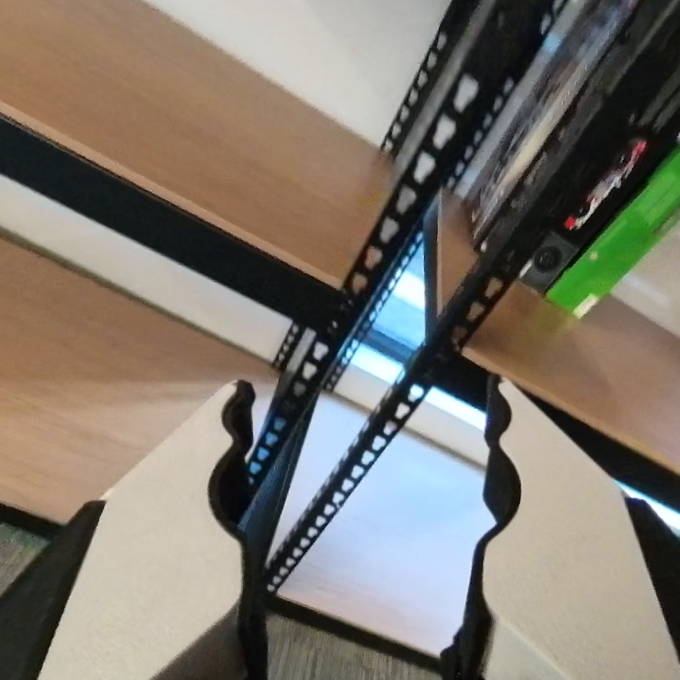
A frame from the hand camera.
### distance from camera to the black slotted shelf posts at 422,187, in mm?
473 millimetres

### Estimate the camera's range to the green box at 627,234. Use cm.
77.4 centimetres

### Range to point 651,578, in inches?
2.7 inches

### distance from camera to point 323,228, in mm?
615 millimetres

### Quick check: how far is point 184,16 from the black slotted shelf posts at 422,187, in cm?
76.0 centimetres

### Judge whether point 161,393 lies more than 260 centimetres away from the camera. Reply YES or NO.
NO

